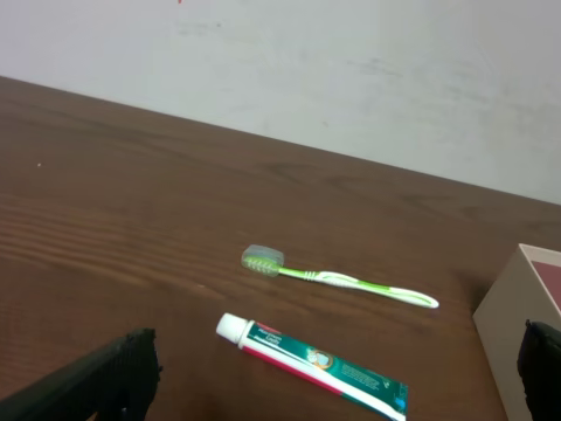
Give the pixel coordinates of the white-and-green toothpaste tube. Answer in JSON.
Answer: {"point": [311, 365]}
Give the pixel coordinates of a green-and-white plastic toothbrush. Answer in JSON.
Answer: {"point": [329, 277]}
